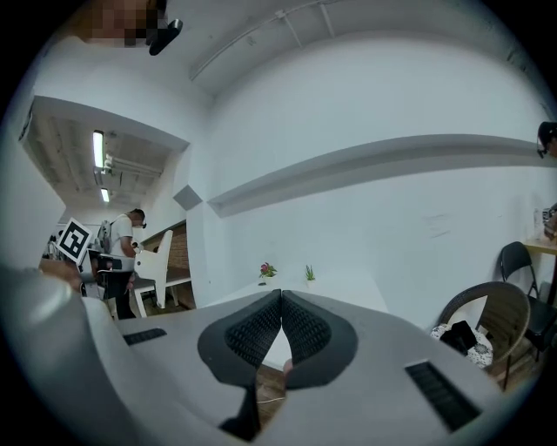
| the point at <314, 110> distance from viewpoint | 716 mm |
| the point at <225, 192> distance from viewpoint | 1090 mm |
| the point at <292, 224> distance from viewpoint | 944 mm |
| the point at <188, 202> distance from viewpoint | 1255 mm |
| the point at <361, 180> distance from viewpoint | 732 mm |
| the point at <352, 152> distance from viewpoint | 665 mm |
